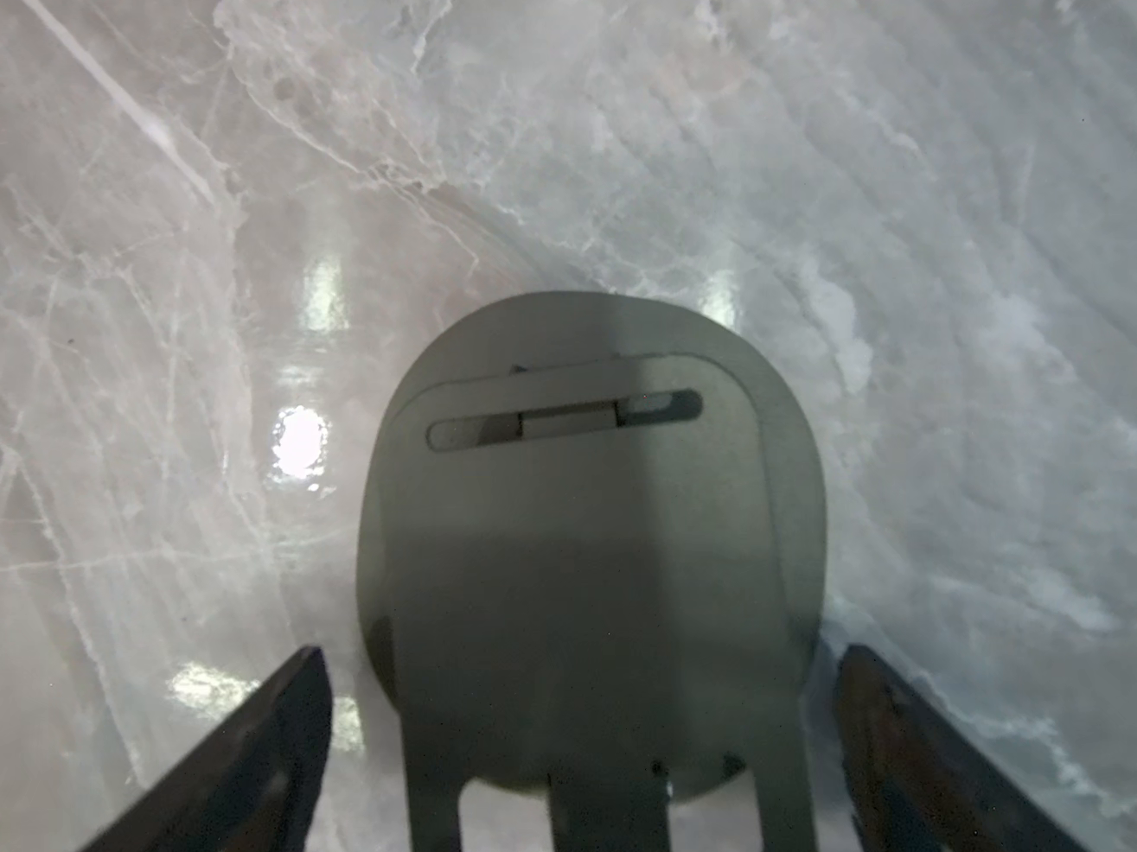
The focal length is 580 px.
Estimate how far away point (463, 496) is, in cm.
9.2
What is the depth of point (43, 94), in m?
0.13
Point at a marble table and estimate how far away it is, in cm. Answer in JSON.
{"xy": [1030, 289], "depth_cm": 10.8}
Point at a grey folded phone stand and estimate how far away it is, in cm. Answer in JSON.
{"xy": [581, 512], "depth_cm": 9.0}
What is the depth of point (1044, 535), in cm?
10.2
